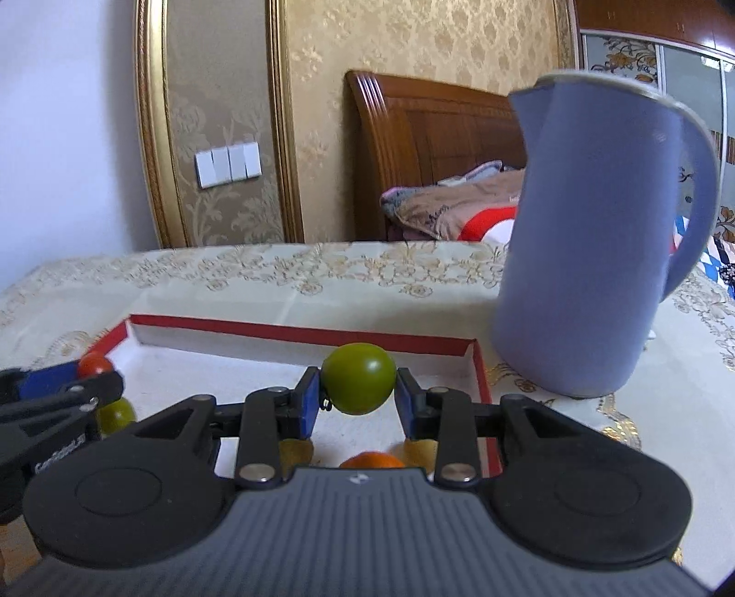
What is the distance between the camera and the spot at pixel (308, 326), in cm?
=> 32.7 centimetres
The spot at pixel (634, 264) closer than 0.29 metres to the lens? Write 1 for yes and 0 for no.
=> 1
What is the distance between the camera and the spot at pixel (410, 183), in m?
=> 1.117 metres
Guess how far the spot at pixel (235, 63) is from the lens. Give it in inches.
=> 28.3 inches
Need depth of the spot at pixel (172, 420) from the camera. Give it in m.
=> 0.077 metres
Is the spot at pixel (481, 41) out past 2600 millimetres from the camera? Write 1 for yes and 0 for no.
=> 0
